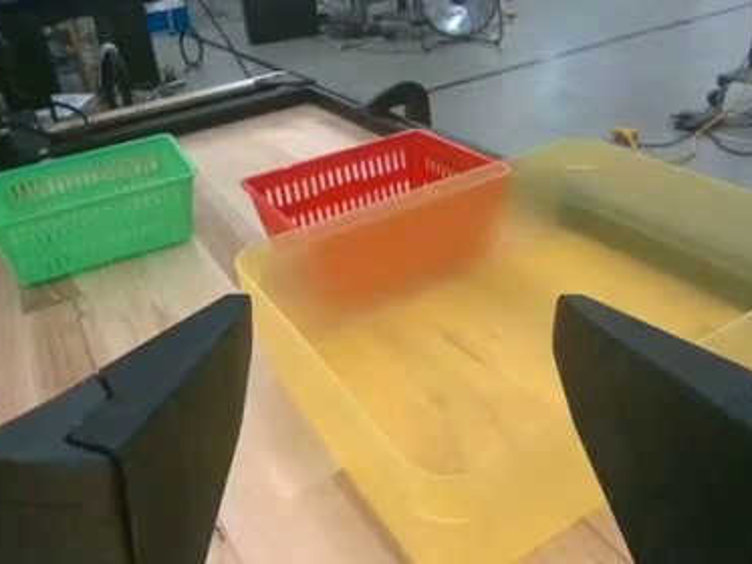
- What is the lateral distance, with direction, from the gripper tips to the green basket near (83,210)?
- 0.194 m to the left.
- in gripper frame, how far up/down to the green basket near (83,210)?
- 0.109 m down.
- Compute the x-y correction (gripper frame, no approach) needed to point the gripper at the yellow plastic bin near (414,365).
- 0.027 m to the right; 0.147 m down.
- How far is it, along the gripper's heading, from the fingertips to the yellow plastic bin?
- 0.201 m.
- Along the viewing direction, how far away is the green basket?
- 0.460 m.
